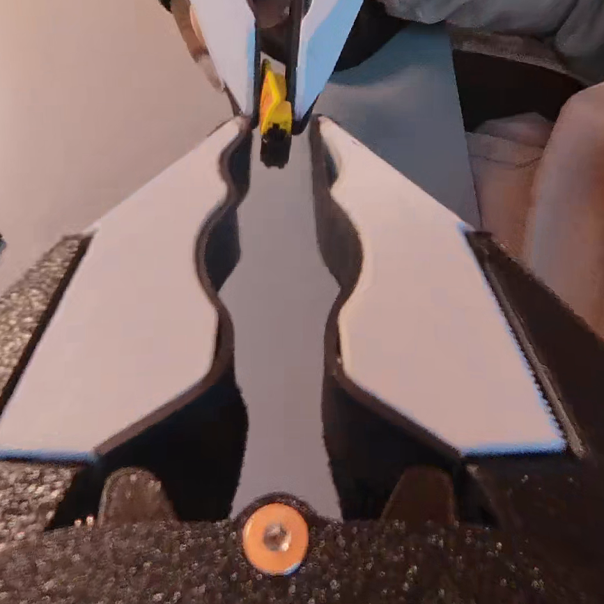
Of the spot at pixel [159, 14] and the spot at pixel [470, 393], the more distant from the viewpoint is the spot at pixel [159, 14].
As far as I can tell, the spot at pixel [299, 13] is 15 cm from the camera.
As the crow flies, the spot at pixel [10, 275] to the spot at pixel [364, 407] is 21 cm.
